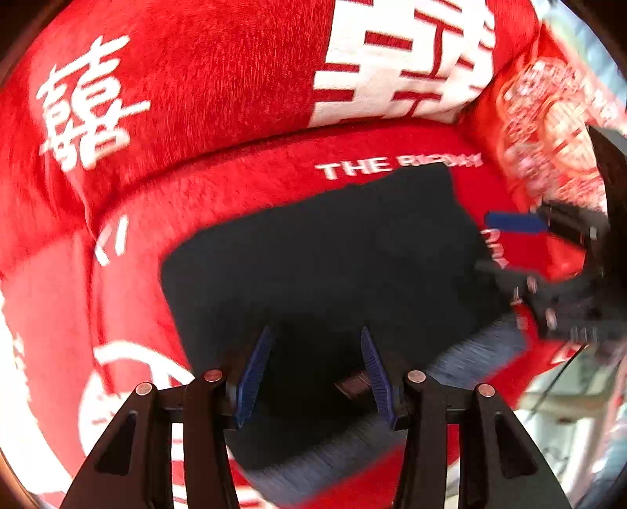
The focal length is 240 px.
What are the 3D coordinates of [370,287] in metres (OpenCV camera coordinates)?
(0.035, 0.013, 0.152)

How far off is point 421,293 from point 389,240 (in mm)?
43

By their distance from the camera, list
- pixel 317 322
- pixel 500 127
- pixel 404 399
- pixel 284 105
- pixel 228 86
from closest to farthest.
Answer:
1. pixel 404 399
2. pixel 317 322
3. pixel 228 86
4. pixel 284 105
5. pixel 500 127

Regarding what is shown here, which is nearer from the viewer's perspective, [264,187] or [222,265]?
[222,265]

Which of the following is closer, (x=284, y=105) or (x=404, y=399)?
(x=404, y=399)

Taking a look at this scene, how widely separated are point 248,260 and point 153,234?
161 millimetres

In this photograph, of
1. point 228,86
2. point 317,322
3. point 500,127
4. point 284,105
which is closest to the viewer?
point 317,322

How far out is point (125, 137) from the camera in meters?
0.160

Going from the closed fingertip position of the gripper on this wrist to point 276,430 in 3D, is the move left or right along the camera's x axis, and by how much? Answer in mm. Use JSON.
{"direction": "left", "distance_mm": 22}

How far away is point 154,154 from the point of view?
200 millimetres

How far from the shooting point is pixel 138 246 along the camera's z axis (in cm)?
22.1

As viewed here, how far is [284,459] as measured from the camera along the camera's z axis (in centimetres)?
10.6

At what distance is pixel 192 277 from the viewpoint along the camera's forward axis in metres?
0.150

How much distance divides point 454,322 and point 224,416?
155 millimetres

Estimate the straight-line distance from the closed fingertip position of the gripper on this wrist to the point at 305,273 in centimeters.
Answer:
3.7

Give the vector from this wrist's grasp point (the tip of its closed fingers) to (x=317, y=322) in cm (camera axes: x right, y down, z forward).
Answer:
(0.2, -0.2, 1.1)

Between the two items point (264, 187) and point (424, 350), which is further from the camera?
point (264, 187)

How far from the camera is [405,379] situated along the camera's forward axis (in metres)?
0.072

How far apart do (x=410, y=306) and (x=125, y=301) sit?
272 mm

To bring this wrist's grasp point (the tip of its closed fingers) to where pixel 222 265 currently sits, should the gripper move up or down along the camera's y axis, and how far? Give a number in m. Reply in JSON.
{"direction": "up", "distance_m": 0.036}

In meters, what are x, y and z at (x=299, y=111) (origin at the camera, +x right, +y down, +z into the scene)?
(-0.017, -0.175, 0.234)

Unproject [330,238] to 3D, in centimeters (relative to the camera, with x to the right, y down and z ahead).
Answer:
(1.0, -1.9, 16.0)

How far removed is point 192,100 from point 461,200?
0.342m

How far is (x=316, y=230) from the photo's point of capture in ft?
0.527

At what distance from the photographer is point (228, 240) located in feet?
0.518

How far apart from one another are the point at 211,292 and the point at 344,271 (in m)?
0.086

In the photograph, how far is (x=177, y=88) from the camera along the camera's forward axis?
152 mm
